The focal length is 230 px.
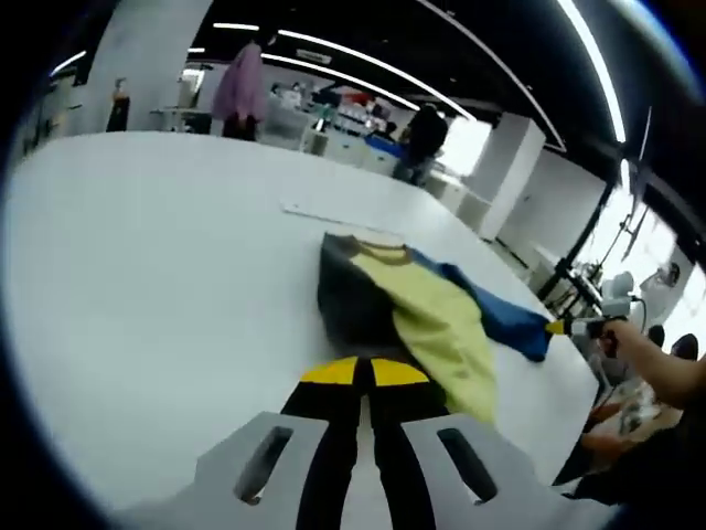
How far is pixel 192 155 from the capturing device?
492mm

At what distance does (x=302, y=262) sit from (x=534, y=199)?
17.060 ft

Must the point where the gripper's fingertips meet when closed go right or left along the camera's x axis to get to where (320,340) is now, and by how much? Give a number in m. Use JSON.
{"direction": "left", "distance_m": 0.041}

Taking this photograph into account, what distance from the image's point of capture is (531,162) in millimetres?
3376

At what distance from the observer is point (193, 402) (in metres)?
0.118

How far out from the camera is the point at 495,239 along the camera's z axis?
4518 mm

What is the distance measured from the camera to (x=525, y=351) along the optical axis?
0.325 m

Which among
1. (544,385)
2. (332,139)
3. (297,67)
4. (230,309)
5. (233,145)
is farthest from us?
(297,67)

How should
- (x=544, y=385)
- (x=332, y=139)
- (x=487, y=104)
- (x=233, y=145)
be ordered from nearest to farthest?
(x=544, y=385), (x=233, y=145), (x=332, y=139), (x=487, y=104)

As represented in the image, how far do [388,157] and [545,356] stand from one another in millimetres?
2389

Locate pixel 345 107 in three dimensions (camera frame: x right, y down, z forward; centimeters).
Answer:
(-43.4, -380.6, 499.5)

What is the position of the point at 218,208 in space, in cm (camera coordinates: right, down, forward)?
(-24.8, -8.8, 34.1)

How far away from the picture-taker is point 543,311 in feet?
1.711

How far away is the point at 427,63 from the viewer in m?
3.211

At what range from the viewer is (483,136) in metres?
4.222

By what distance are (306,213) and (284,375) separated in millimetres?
330

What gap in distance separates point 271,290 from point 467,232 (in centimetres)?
76.3

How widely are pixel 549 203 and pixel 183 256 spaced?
5248mm

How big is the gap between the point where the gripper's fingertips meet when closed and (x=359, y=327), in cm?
11.0

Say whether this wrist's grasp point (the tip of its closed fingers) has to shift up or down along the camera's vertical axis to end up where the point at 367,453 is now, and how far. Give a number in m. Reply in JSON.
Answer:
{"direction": "down", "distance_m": 0.107}

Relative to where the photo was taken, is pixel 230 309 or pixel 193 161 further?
pixel 193 161

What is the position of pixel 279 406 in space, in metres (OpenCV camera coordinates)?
(-0.067, 0.119, 0.152)

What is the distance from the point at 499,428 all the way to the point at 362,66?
21.447 ft

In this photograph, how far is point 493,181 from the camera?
368.1 cm

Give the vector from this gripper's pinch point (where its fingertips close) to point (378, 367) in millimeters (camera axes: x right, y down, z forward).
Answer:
(10, 0, -23)

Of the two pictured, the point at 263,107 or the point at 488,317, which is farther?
the point at 263,107

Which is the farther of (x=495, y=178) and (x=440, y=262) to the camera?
(x=495, y=178)
